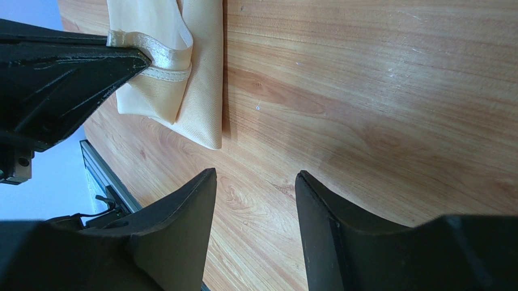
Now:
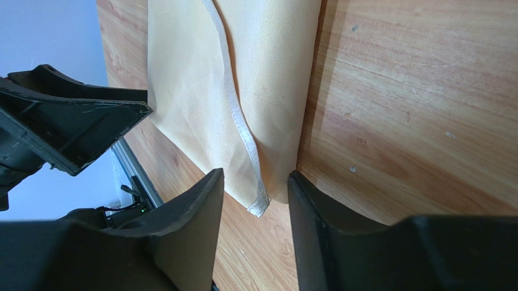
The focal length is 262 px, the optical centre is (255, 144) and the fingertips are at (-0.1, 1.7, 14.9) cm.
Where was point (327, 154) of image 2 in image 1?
[242, 102]
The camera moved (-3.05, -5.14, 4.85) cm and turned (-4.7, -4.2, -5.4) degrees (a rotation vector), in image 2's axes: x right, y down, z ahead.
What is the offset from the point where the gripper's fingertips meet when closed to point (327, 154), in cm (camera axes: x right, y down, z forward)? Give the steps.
In image 1: (242, 102)
Lens distortion: small
Without the rotation = (242, 102) rotated by (4.7, 4.2, 5.4) degrees = (266, 80)
Disparity in y = 80 − 154 = -74 px
Pixels from centre = 80 − 144 = -64 px
Depth = (focal length × move down − pixels from centre × move ahead) ÷ disparity = (262 × (-5.14) − (-64) × 4.85) ÷ (-74) = (-1346.68 − (-310.4)) ÷ (-74) = -1036.28 ÷ (-74) = 14.0 cm
Right of the camera = (x − centre x) × depth ÷ focal length = (327 − 255) × 14.0 ÷ 262 = 3.8 cm
Down from the camera = (y − centre y) × depth ÷ focal length = (154 − 144) × 14.0 ÷ 262 = 0.5 cm
Offset = (right, down, depth) − fingertips = (3.8, 0.5, 14.0) − (-0.1, 1.7, 14.9) = (3.9, -1.2, -0.9) cm
Between the fingers? maybe
